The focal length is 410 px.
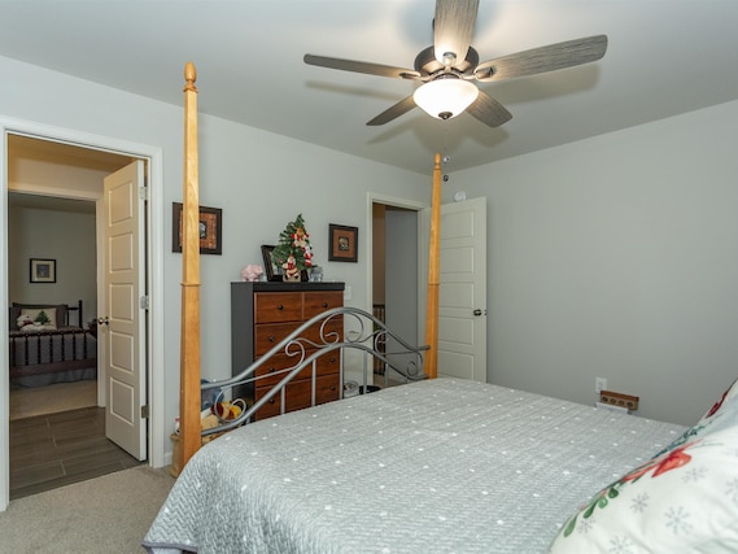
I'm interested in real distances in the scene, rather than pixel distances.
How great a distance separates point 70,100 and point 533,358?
4011 mm

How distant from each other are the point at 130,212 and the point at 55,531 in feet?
6.46

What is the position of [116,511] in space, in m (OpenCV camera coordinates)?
(-1.39, 1.29, 2.28)

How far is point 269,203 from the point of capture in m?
3.40

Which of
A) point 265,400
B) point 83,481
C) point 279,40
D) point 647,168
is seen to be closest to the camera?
point 265,400

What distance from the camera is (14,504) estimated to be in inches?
92.2

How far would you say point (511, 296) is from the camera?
3.98 meters

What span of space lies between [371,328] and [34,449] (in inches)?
112

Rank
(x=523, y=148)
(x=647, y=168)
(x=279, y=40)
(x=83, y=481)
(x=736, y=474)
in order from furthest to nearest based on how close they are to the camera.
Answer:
1. (x=523, y=148)
2. (x=647, y=168)
3. (x=83, y=481)
4. (x=279, y=40)
5. (x=736, y=474)

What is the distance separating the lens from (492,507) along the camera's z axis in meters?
1.00

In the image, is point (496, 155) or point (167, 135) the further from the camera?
point (496, 155)

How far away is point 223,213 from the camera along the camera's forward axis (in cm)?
314

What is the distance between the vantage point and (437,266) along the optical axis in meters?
2.54

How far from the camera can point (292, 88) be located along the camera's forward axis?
103 inches

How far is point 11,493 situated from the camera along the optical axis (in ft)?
8.12

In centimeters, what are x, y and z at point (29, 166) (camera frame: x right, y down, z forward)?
(-295, -96, 360)

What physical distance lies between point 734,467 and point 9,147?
4.76m

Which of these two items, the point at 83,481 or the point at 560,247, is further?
the point at 560,247

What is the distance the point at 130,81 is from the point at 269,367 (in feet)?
6.61

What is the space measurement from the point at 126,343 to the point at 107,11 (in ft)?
7.01

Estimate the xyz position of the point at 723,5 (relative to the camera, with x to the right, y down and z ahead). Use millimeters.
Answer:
(1558, -1192, 1774)

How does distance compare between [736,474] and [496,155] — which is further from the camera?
[496,155]

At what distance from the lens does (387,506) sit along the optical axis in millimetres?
1002
